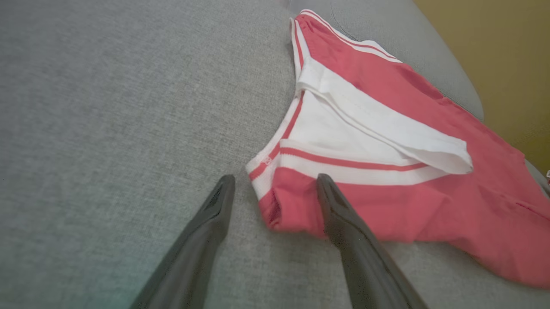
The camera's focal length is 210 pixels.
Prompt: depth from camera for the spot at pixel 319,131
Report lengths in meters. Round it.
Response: Its depth is about 0.12 meters.

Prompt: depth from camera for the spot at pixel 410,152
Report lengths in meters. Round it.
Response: Its depth is about 0.14 meters.

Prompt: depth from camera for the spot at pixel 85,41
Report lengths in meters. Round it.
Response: Its depth is about 0.10 meters.

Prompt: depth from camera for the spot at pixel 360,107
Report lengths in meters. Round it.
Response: Its depth is about 0.15 meters.

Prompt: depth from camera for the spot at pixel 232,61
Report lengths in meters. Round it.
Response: Its depth is about 0.14 meters.

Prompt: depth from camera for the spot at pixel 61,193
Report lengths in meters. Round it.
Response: Its depth is about 0.07 meters.

